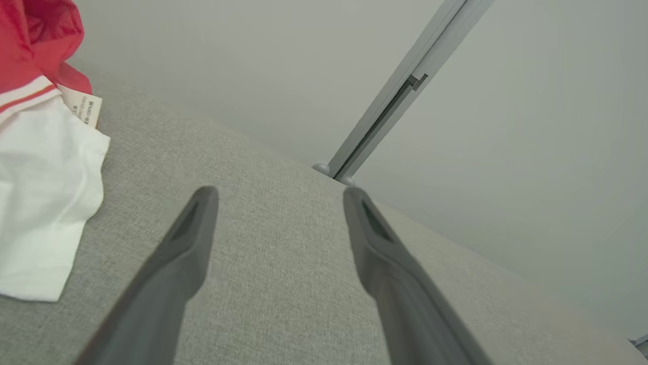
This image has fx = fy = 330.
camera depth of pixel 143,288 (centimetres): 6.7
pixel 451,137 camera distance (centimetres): 70.1
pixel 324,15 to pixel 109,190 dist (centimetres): 48.6
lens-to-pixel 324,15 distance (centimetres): 57.0
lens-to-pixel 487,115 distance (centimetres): 67.3
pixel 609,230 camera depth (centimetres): 80.4
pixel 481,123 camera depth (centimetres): 68.2
